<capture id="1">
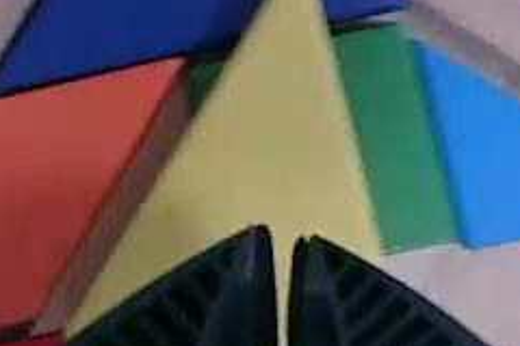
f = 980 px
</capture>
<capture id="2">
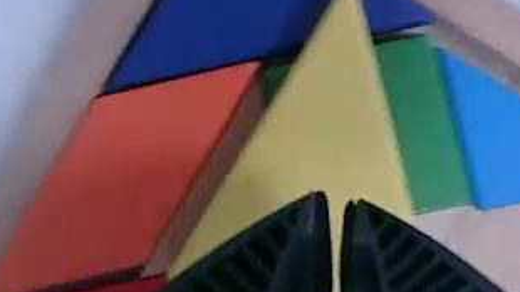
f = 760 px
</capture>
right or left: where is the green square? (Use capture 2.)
right
